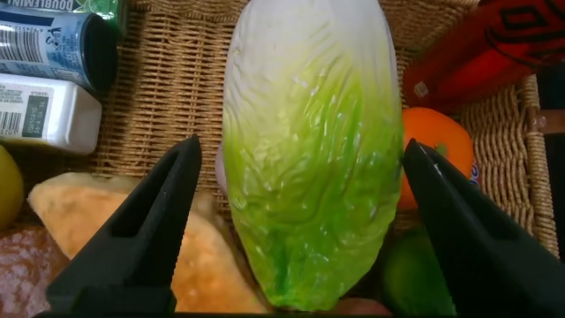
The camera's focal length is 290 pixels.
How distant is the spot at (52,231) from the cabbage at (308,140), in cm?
13.9 cm
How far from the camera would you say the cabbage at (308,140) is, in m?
0.100 m
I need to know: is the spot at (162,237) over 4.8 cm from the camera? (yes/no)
Yes
